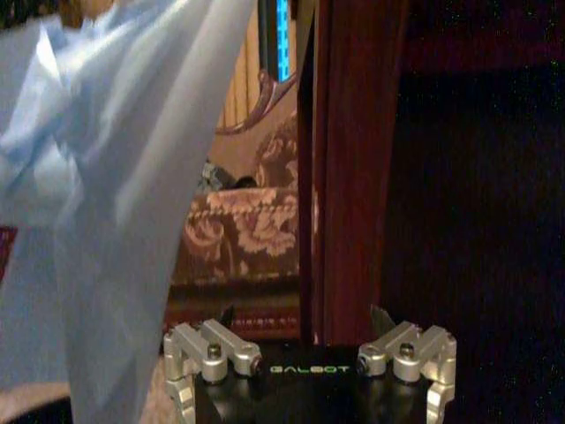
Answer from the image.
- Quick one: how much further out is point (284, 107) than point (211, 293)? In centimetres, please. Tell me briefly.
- 86.3 centimetres behind.
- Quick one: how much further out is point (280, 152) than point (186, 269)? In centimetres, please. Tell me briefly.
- 63.4 centimetres behind.
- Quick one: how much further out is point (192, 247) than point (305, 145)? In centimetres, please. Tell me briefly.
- 31.6 centimetres behind.
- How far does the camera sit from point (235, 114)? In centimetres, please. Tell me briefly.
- Depth: 243.3 centimetres.
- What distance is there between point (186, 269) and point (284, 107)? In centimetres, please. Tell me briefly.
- Straight line: 120.5 centimetres.
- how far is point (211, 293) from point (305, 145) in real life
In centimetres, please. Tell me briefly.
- Best guess: 59.8 centimetres.
